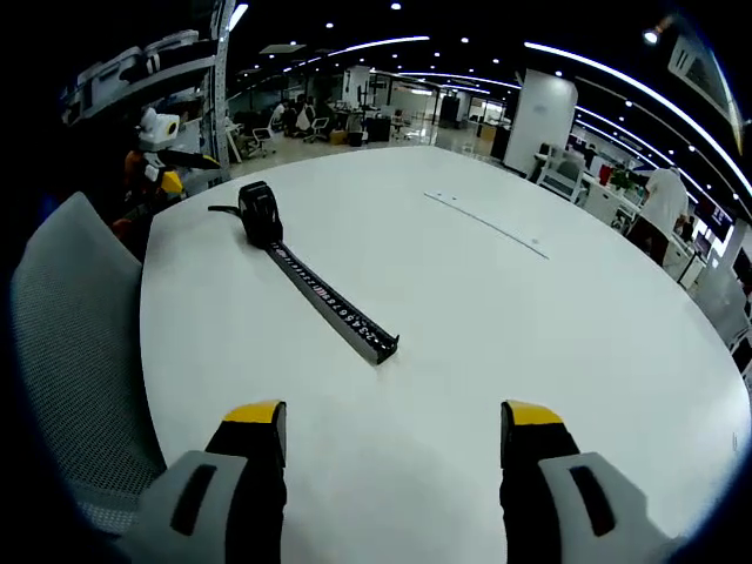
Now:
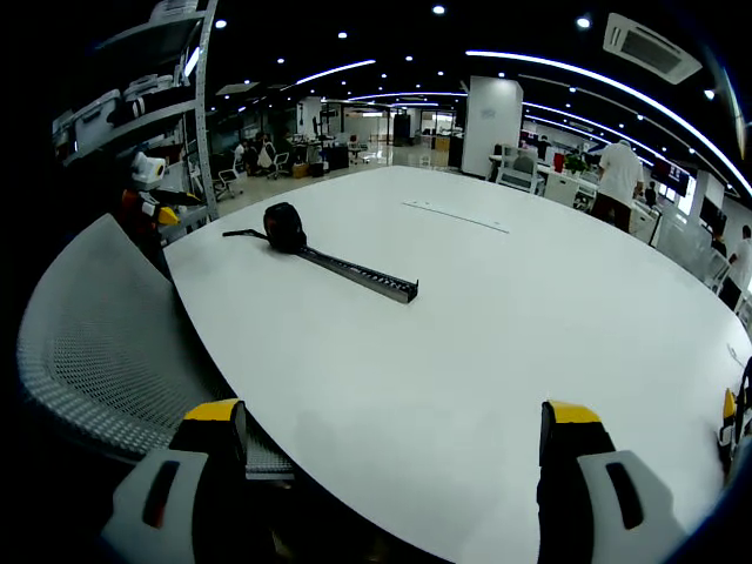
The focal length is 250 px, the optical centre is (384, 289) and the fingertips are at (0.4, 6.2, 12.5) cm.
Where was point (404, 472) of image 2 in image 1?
out of view
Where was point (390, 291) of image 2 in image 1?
[358, 341]
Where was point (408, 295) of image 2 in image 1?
[378, 354]
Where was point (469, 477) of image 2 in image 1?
out of view
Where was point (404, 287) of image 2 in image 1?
[377, 340]
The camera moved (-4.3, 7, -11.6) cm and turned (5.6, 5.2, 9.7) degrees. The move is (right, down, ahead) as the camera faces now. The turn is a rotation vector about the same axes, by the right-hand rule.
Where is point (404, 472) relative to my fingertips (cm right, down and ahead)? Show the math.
Match in image 1: out of view, so can't triangulate
Estimated depth ≈ 15.9 cm
Right of the camera ≈ 1.6 cm
Down from the camera ≈ 14.6 cm
From the fingertips = (right, down, depth) − fingertips = (1.6, 14.6, 15.9) − (0.4, 6.2, 12.5) = (1.2, 8.4, 3.4) cm
Would closing now pinch that exact spot? no
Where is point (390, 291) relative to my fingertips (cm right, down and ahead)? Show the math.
Match in image 1: (358, 341)
Lens distortion: small
Without the rotation = (358, 341) rotated by (-5.6, -5.2, -9.7) degrees = (346, 374)
Parallax in y = 374 − 291 = 83 px
Pixels from centre = 374 − 289 = 85 px
Depth = (focal length × move down − pixels from centre × move ahead) ÷ parallax = (250 × 7 − 85 × (-11.6)) ÷ 83 = (1750 − (-986)) ÷ 83 = 2736 ÷ 83 = 33.0 cm
Right of the camera = (x − centre x) × depth ÷ focal length = (390 − 384) × 33.0 ÷ 250 = 0.8 cm
Down from the camera = (y − centre y) × depth ÷ focal length = (291 − 289) × 33.0 ÷ 250 = 0.3 cm
From the fingertips = (right, down, depth) − fingertips = (0.8, 0.3, 33.0) − (0.4, 6.2, 12.5) = (0.4, -5.9, 20.5) cm
Would closing now pinch that exact spot? no
